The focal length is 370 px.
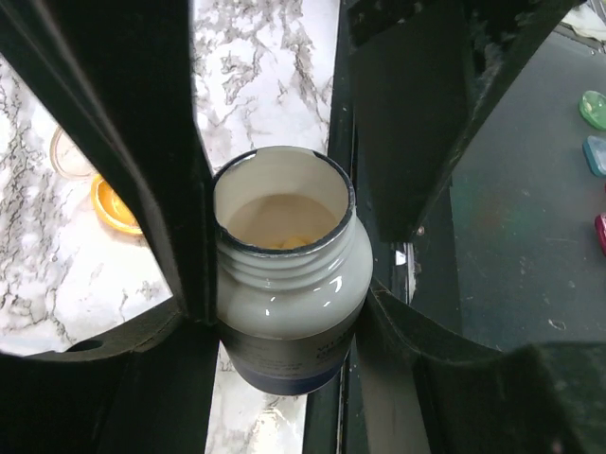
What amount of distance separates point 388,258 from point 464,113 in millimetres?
304

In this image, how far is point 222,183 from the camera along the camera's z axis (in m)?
0.094

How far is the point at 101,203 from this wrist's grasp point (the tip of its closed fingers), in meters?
0.220

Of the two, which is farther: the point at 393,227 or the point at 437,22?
the point at 393,227

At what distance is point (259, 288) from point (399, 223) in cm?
5.6

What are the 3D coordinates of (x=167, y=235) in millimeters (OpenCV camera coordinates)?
(-24, 1, 65)

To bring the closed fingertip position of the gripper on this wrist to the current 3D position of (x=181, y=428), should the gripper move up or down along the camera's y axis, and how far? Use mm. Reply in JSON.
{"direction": "down", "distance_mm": 32}

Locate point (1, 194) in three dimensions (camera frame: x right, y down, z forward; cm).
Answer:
(-23.9, -2.9, 28.8)

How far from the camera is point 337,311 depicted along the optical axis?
9.3 cm

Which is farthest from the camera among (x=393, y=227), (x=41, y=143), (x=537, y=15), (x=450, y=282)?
(x=450, y=282)

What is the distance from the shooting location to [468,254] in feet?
1.367

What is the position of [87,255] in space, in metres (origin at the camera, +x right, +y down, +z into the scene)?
(-0.173, 0.019, 0.291)

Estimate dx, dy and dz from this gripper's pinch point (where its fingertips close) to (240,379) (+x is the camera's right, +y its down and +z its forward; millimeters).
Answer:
(-45, 99, 145)

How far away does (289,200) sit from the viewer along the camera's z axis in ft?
0.343

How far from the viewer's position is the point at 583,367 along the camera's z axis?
33 millimetres

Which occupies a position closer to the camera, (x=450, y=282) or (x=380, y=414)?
(x=380, y=414)

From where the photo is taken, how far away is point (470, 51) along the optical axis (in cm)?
8.2

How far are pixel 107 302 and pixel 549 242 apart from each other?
0.501 m

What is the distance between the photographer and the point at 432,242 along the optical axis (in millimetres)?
406

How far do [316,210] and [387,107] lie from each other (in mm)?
38

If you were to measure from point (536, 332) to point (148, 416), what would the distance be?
447 millimetres

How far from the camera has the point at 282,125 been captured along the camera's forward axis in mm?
403

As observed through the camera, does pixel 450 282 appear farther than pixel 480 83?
Yes

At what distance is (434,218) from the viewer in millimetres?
420

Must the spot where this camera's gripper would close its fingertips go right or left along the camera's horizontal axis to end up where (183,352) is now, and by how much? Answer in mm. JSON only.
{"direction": "left", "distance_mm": 25}

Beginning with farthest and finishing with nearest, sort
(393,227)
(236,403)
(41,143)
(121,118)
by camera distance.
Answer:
1. (41,143)
2. (236,403)
3. (393,227)
4. (121,118)

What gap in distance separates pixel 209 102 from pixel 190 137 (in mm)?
359
